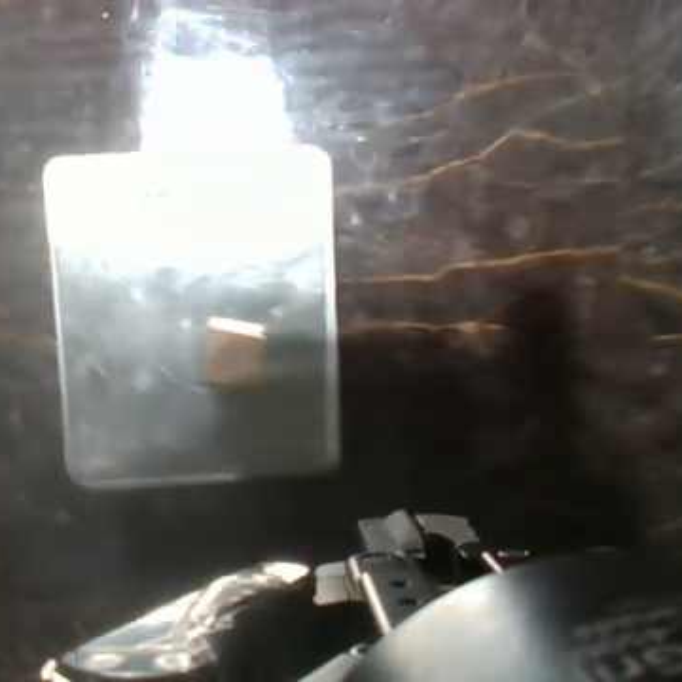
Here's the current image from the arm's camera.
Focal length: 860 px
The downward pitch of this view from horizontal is 79°.
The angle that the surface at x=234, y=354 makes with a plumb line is 87°.
